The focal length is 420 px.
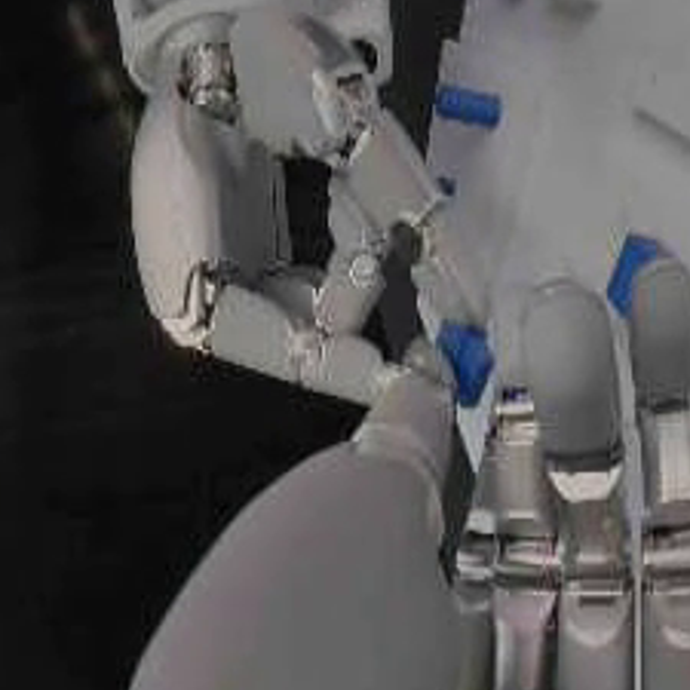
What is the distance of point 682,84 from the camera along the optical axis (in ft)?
0.338

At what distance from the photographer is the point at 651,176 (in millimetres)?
122

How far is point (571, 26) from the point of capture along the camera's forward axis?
165mm

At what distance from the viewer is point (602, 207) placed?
149 millimetres

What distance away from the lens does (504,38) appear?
0.230 m

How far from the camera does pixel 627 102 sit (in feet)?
0.434

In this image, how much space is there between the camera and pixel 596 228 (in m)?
0.153

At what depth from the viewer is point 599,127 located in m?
0.149
